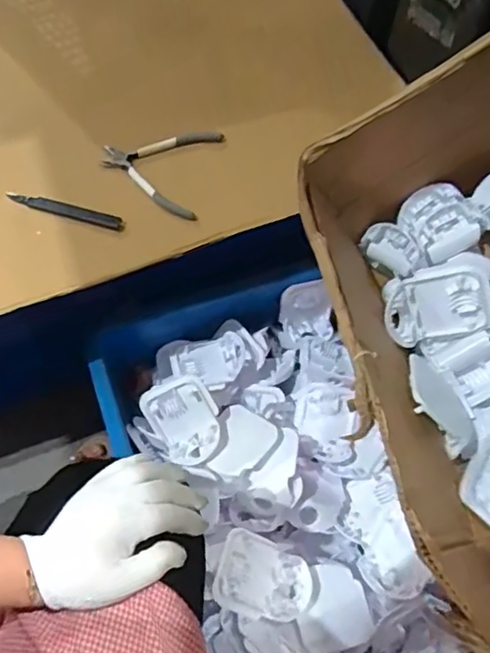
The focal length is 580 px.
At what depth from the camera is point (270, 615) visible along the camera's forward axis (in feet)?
2.164

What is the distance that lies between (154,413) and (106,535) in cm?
30.7

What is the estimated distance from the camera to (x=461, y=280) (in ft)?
2.075

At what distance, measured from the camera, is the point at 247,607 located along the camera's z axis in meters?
0.662

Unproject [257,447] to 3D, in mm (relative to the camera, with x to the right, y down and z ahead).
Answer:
(12, 154, 733)

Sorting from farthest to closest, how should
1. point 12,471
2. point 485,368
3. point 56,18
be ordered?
point 12,471, point 56,18, point 485,368

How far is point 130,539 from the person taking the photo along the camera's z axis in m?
0.438

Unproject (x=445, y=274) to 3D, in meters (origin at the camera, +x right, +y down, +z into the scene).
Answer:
(0.207, -0.053, 0.633)

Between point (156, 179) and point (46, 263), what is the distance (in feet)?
0.585

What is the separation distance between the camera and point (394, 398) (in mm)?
657

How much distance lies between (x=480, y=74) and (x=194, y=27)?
41.9cm

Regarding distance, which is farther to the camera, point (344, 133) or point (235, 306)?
point (235, 306)

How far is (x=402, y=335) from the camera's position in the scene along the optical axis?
26.61 inches

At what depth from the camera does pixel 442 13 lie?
0.660 m

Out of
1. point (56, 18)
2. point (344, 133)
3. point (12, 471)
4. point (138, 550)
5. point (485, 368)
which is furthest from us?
point (12, 471)

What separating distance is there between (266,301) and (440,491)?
371 millimetres

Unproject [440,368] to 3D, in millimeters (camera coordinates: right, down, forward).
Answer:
(214, 48, 669)

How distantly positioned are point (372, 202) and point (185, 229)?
22.4cm

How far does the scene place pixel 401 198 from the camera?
0.709 m

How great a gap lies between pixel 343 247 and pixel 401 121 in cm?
15.6

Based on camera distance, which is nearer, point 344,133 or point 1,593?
point 1,593

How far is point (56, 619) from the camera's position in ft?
1.425
